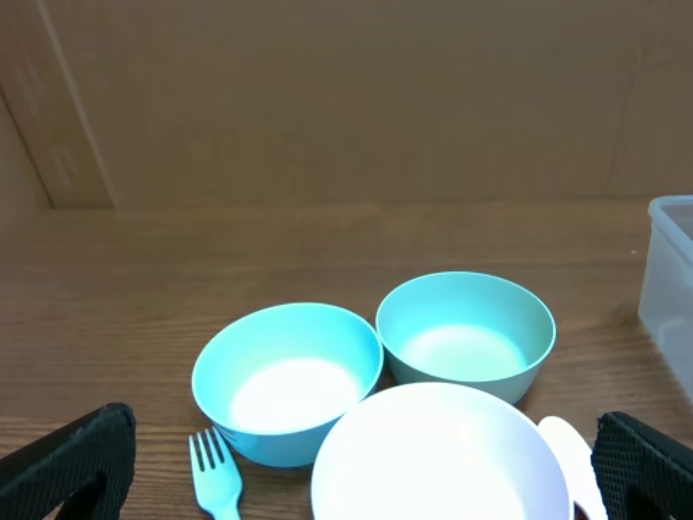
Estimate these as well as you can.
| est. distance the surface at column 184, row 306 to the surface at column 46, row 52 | 15.1 in |
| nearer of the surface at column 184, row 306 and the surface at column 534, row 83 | The surface at column 184, row 306 |
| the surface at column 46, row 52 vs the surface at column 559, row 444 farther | The surface at column 46, row 52 |
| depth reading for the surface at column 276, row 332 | 13.7 in |
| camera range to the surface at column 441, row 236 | 20.6 in |
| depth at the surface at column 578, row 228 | 20.2 in |
